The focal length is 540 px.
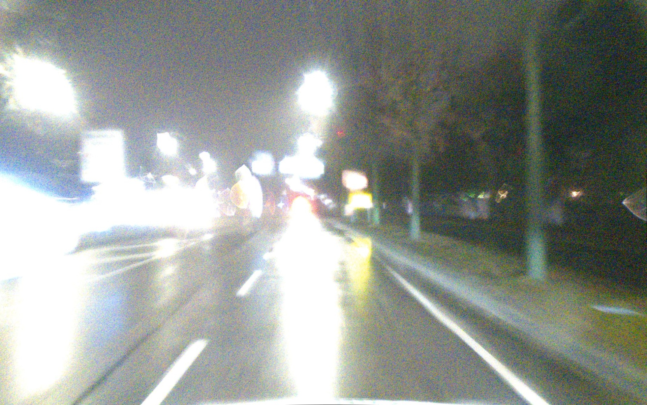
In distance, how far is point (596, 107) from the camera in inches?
953

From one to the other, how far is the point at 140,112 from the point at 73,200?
421 centimetres

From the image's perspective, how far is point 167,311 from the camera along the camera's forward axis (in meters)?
7.73

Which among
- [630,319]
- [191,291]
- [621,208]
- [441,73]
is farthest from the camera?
[621,208]

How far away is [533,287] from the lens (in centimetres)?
902

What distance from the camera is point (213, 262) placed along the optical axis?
13626 millimetres

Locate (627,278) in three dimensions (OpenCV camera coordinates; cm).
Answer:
(542, 137, 985)

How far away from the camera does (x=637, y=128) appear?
67.5ft

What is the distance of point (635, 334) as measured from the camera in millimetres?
5834

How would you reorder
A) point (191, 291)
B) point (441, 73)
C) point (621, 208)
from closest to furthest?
point (191, 291) < point (441, 73) < point (621, 208)

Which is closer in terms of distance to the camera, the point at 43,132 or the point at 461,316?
the point at 461,316

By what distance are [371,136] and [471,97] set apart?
14.3 m

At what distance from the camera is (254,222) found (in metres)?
73.3

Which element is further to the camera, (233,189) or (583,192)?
(233,189)

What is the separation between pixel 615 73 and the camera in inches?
907

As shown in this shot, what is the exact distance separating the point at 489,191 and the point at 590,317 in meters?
45.7

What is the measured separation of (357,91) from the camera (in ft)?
99.5

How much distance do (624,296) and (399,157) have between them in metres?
32.4

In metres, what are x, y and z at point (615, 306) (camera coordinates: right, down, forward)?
(3.87, 1.38, 7.35)

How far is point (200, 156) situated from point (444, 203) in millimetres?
34052

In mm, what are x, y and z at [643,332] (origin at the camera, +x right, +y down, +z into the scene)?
(3432, 1388, 5942)

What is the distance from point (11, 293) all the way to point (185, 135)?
24966 mm

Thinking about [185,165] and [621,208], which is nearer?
[621,208]
